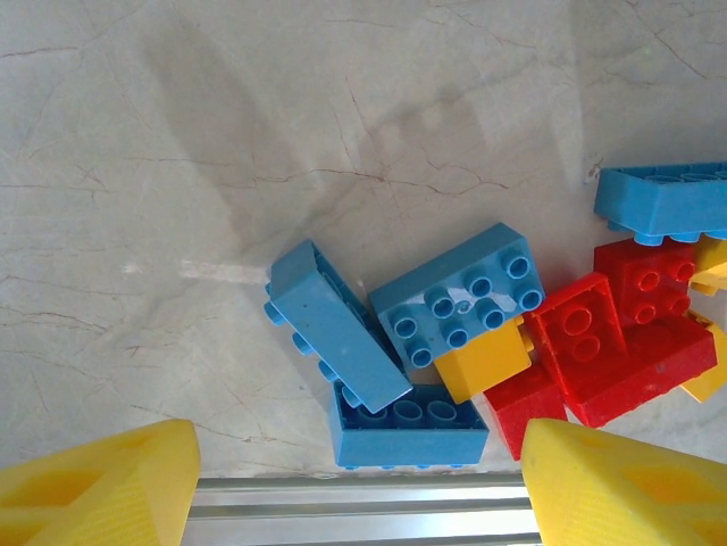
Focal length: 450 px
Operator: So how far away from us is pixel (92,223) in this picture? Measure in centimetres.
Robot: Around 15.8 centimetres.
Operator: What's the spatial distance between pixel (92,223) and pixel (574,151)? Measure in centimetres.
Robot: Around 18.4 centimetres.
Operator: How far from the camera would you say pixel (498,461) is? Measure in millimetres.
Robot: Around 240 millimetres.
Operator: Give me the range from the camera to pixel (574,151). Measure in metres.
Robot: Around 0.177 metres.
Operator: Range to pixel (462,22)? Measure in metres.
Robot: Around 0.152 metres.
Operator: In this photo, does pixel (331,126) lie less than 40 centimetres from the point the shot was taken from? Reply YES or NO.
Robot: YES.
